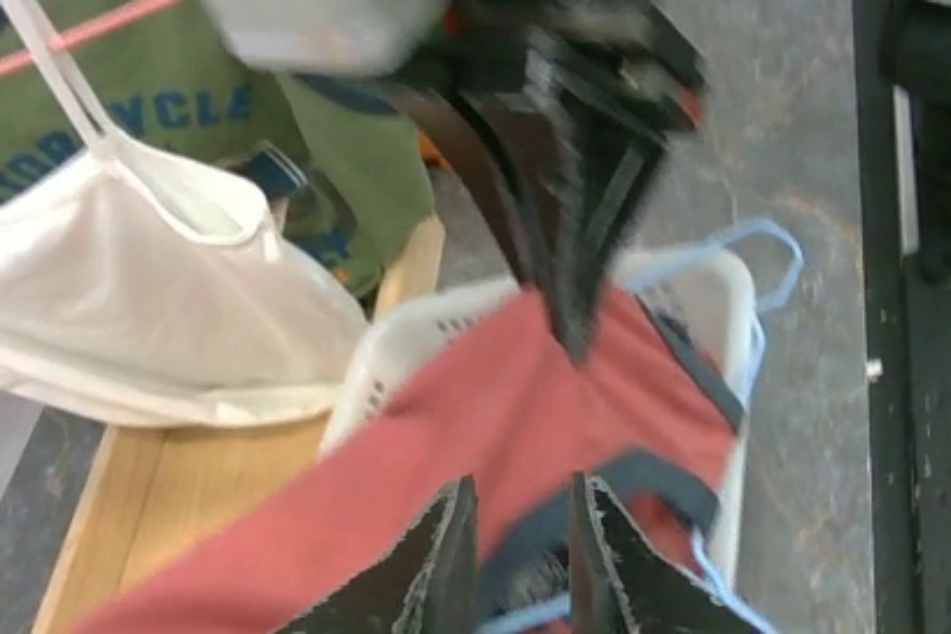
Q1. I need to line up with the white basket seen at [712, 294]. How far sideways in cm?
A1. right 10.5

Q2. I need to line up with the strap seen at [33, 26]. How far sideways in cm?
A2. left 19.9

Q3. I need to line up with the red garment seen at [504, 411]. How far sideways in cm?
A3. left 0.7

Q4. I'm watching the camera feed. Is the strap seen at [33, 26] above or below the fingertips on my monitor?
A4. above

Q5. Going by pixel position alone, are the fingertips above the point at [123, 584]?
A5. yes

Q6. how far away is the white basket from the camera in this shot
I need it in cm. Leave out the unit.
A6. 52.1

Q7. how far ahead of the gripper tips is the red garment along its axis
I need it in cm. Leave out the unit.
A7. 11.0

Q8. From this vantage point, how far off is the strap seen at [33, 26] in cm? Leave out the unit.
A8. 36.5

